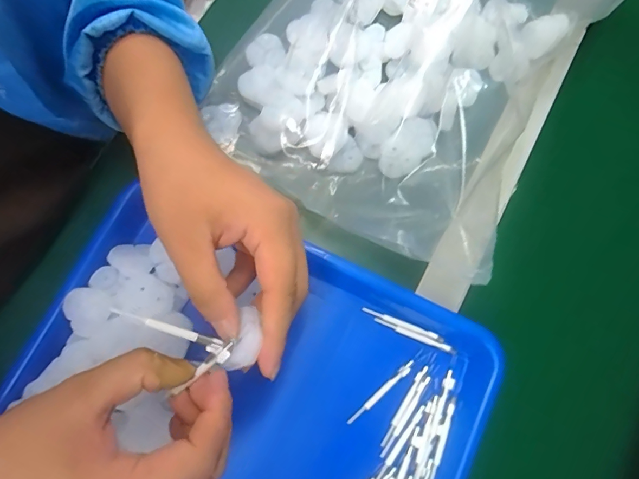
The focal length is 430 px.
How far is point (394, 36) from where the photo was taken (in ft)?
1.332

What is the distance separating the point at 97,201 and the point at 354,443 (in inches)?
12.67

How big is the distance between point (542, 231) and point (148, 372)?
59.3 cm

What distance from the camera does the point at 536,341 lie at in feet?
2.340

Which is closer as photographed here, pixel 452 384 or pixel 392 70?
pixel 452 384

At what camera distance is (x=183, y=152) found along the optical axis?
9.73 inches

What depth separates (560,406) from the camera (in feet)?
2.326

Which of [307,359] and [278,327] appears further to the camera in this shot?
[307,359]

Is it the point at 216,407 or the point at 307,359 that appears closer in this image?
the point at 216,407

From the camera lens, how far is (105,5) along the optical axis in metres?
0.274

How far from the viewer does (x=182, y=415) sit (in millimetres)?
256

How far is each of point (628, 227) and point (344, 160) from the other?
1.542 ft

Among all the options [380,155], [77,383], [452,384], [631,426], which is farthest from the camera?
[631,426]

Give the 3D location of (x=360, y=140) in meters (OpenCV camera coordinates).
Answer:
(0.037, -0.089, 0.386)

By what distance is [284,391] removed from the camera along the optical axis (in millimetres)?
354

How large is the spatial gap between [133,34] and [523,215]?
0.558 metres

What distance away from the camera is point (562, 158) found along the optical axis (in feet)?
1.870

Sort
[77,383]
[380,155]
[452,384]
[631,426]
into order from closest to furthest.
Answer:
[77,383]
[452,384]
[380,155]
[631,426]

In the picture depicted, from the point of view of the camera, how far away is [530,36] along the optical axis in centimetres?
41.2

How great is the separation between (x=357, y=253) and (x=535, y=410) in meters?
0.559

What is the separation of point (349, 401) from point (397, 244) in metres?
0.132

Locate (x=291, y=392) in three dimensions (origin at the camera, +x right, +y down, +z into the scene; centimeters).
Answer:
(-2.3, 12.6, 35.4)

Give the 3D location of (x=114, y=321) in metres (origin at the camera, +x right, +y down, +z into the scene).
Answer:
(-0.151, 0.060, 0.316)
